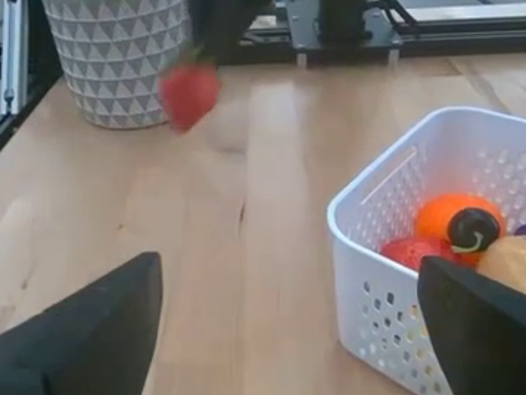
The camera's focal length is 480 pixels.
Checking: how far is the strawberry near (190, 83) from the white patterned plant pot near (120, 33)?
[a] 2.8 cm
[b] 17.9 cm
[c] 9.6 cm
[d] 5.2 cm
b
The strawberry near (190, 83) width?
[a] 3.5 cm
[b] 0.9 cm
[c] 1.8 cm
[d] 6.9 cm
a
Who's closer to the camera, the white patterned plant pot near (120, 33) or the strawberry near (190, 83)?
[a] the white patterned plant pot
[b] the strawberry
b
